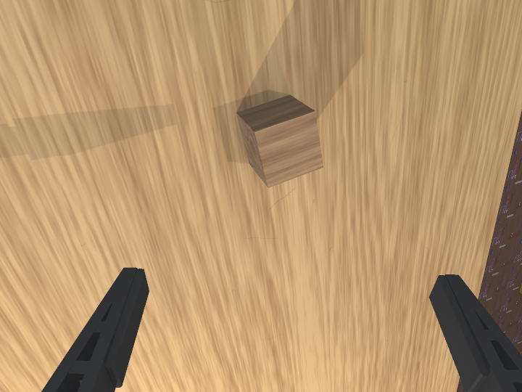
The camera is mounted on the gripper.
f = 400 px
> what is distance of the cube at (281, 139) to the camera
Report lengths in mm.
214 millimetres
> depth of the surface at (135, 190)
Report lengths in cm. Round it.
24 centimetres
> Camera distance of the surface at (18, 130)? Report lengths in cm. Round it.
20 centimetres
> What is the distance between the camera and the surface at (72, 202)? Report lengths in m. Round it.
0.23 metres
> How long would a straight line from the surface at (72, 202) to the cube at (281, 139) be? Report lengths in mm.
125 millimetres
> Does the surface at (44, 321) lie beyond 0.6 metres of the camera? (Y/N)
N
